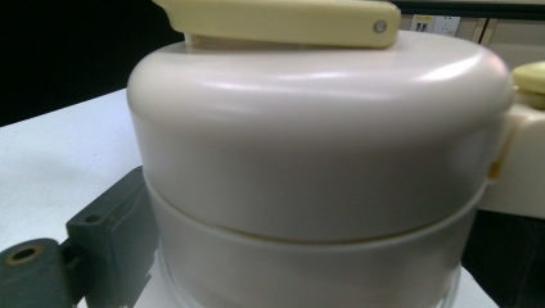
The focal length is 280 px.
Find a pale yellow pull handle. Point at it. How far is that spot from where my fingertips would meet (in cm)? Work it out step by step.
Where the fingertips would meet: at (294, 170), depth ≈ 11.2 cm
Pale yellow pull handle: at (333, 22), depth ≈ 5.2 cm
Ahead = object depth − fingertip depth = 5.2 − 11.2 = -6.0 cm
Right of the fingertips ≈ 0.3 cm
Down from the fingertips ≈ -3.1 cm
Total distance = √(ahead² + right² + down²) = √((-6.0)² + 0.3² + (-3.1)²) = 6.8 cm
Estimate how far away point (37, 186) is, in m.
0.24
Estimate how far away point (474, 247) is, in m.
0.07
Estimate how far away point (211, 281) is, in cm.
6.5
